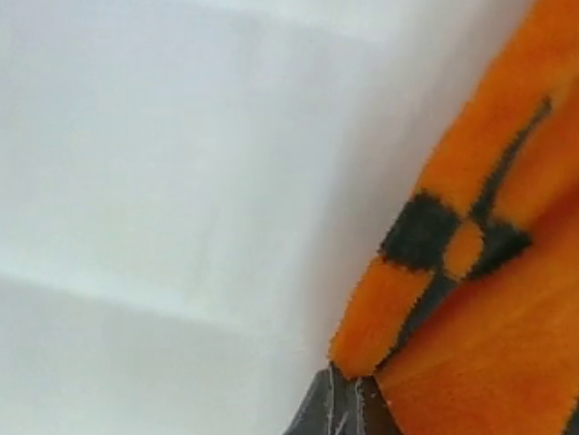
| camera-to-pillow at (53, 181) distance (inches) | 6.3 |
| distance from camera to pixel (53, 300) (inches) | 6.5 |
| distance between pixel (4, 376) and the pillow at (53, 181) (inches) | 1.9 |
